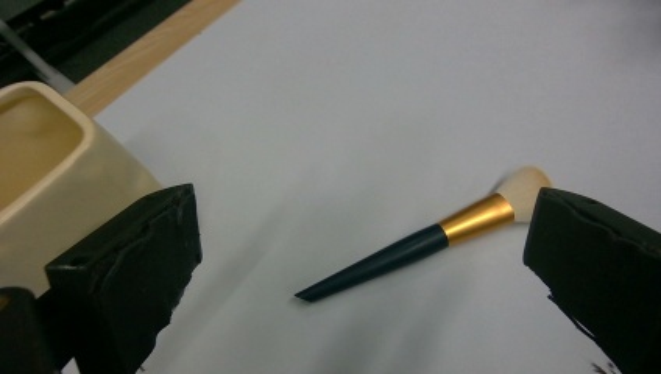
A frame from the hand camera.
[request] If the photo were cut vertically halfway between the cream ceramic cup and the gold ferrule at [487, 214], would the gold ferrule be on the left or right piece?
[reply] right
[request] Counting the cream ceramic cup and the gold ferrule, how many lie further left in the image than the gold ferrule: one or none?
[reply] one
